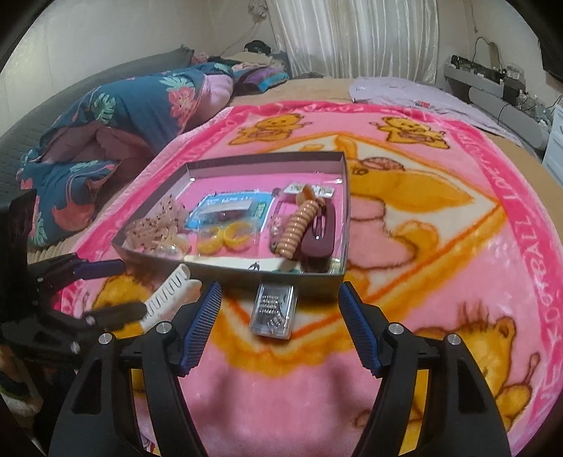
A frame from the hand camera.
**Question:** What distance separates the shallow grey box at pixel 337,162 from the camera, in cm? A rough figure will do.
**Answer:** 32

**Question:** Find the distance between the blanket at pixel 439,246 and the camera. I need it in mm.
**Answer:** 198

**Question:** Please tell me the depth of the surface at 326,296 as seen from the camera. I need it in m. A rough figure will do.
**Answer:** 0.18

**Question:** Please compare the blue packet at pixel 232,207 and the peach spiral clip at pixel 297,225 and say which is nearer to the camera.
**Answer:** peach spiral clip

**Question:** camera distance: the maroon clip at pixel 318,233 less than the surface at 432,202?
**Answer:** Yes.

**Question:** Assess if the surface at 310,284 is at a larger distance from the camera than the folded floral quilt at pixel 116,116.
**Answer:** No.

